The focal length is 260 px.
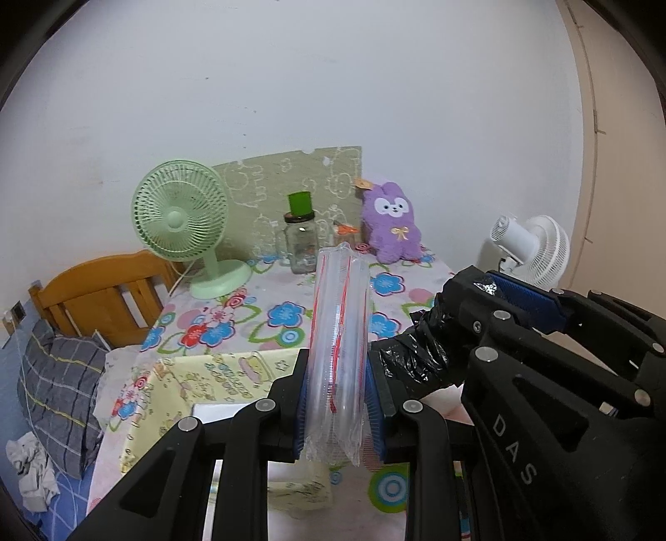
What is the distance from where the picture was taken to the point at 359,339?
10.7 centimetres

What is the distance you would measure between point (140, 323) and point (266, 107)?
0.826 m

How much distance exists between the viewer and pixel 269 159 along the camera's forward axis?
22.91 inches

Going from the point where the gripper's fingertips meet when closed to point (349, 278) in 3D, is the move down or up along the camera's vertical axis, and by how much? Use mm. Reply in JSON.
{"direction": "up", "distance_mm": 40}

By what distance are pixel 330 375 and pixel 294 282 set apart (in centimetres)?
49.2

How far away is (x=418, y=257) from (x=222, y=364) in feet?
1.709

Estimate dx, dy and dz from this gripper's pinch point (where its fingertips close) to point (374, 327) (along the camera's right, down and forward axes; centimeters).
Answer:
(6.6, 2.7, 29.9)

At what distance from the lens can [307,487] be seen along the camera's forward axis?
14.2cm

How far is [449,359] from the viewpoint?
0.459 feet

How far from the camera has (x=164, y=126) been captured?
0.462 metres

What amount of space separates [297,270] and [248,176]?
0.934ft

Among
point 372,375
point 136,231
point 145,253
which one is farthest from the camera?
point 145,253

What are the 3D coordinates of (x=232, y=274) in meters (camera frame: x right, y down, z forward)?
(-0.254, -0.039, 0.595)

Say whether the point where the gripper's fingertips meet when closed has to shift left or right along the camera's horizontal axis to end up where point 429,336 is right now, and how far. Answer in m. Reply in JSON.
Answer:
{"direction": "right", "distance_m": 0.059}

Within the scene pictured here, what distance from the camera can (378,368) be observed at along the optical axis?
0.323 feet

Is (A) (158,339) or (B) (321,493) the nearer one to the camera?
(B) (321,493)

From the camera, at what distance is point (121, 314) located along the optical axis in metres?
0.686

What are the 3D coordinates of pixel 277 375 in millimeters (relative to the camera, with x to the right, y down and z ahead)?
(-65, 95, 272)

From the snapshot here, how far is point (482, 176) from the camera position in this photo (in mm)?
680

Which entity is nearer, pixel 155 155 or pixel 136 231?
pixel 136 231

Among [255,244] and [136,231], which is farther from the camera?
[255,244]

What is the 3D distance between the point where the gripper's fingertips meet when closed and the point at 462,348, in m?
0.074

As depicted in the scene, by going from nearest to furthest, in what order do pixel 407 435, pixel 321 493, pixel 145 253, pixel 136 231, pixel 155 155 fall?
pixel 407 435
pixel 321 493
pixel 136 231
pixel 155 155
pixel 145 253

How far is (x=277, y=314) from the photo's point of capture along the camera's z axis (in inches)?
18.89

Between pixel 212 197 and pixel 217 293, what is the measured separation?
0.753ft

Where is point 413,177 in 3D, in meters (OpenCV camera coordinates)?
(0.225, -0.325, 0.661)

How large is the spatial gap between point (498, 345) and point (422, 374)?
0.080 m
